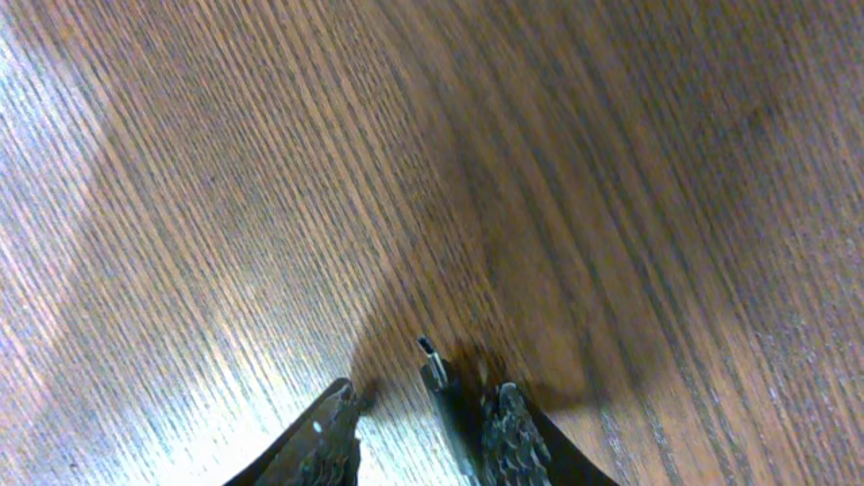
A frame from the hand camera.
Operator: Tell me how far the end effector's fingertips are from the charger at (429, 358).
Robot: About 12 mm.
